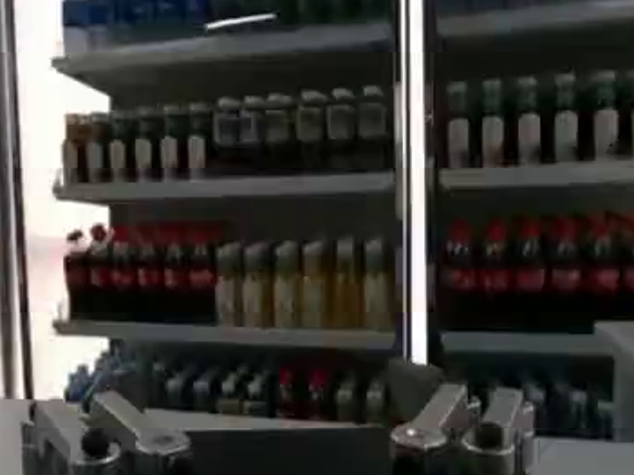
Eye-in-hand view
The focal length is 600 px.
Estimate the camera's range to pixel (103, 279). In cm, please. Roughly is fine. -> The image puts pixel (103, 279) at a depth of 151 centimetres.
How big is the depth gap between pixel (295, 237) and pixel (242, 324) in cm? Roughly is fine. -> Relative to the camera, pixel (295, 237) is deeper than pixel (242, 324) by 31 centimetres.
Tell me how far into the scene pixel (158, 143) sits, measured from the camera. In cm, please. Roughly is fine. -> Seen from the camera, pixel (158, 143) lies at a depth of 151 centimetres.
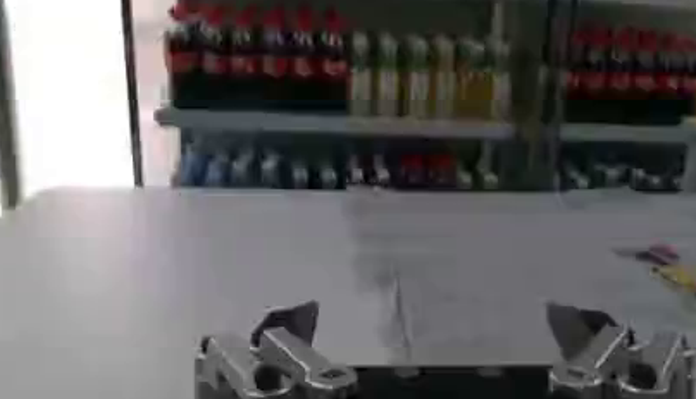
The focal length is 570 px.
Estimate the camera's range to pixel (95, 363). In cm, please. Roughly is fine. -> The image puts pixel (95, 363) at a depth of 39 centimetres.
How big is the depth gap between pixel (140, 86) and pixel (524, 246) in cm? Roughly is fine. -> Relative to the camera, pixel (140, 86) is deeper than pixel (524, 246) by 74 centimetres.
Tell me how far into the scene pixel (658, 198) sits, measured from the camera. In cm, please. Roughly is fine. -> Seen from the camera, pixel (658, 198) lies at a depth of 72 centimetres.
